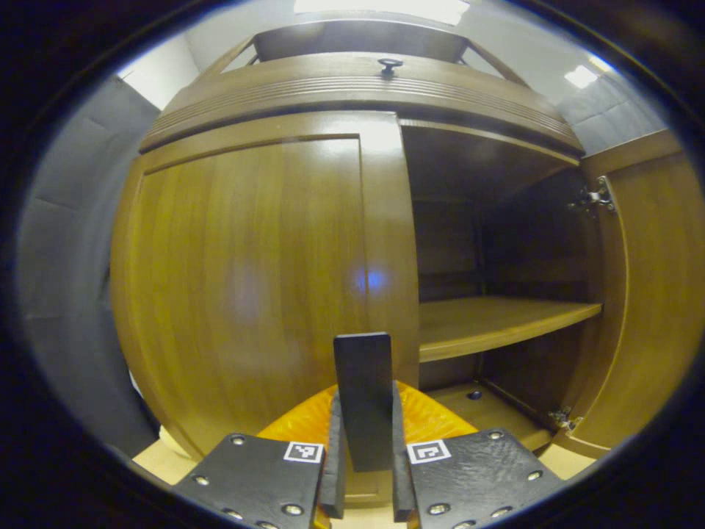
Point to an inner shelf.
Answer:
(496, 319)

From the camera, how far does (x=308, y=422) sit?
0.089m

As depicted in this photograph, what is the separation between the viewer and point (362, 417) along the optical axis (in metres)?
0.101

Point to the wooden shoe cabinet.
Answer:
[364,88]

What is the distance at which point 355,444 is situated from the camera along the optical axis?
0.094m

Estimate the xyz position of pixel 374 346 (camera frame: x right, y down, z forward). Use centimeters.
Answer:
(1.1, 4.6, 10.8)

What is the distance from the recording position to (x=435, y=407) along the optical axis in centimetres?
9.4

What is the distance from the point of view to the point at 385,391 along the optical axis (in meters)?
0.105

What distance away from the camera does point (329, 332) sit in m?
0.174

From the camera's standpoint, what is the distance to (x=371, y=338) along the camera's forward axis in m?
0.109

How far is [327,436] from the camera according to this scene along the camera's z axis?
7.7cm
